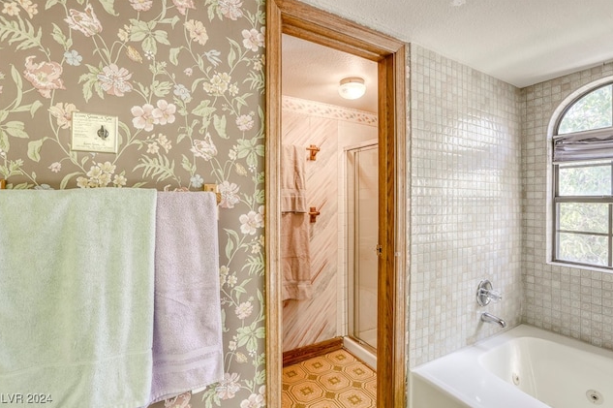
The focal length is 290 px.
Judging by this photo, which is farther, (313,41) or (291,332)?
(291,332)

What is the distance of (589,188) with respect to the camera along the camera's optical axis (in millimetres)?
1862

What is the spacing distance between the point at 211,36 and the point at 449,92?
131 cm

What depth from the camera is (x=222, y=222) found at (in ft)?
3.34

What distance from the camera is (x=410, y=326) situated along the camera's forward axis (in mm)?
1485

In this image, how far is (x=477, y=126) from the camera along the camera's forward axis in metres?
1.78

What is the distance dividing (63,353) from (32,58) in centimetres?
79

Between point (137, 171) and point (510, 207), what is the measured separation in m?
2.23

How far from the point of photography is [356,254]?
2763mm

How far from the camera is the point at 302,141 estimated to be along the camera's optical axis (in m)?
2.58

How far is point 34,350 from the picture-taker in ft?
2.36

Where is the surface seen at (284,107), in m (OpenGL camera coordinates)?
(-0.19, 0.84, -2.49)

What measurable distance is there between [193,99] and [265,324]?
849 mm

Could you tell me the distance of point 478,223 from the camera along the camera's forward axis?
5.79ft

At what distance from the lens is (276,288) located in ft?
3.65

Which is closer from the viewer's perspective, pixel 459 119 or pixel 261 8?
pixel 261 8

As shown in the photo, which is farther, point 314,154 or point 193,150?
point 314,154

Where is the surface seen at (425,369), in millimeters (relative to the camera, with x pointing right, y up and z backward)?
(619, -860, -1489)

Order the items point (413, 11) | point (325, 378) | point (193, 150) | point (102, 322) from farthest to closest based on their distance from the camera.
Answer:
point (325, 378) > point (413, 11) > point (193, 150) > point (102, 322)

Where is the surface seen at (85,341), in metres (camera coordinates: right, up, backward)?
(-0.57, -0.36, -0.75)

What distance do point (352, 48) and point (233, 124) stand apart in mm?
731

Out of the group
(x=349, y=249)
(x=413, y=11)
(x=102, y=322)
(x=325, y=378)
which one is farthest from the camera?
(x=349, y=249)

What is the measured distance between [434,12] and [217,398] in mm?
1755
